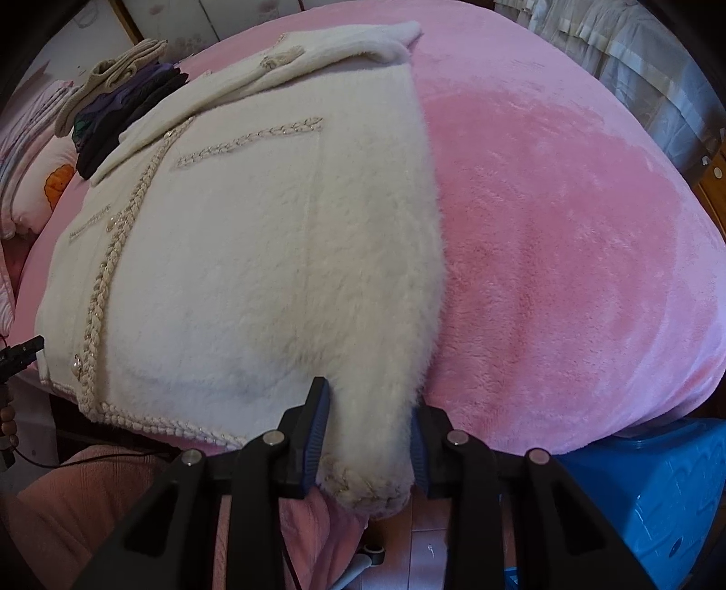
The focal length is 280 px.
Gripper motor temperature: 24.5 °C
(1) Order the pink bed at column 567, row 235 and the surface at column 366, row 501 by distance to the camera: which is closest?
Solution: The surface at column 366, row 501.
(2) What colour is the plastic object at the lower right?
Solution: Bright blue
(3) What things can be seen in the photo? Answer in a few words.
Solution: Fluffy garment, bed, folded clothes, blue plastic object, grippers
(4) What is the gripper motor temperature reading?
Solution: The gripper motor temperature is 24.5 °C.
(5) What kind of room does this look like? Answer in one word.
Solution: Bedroom
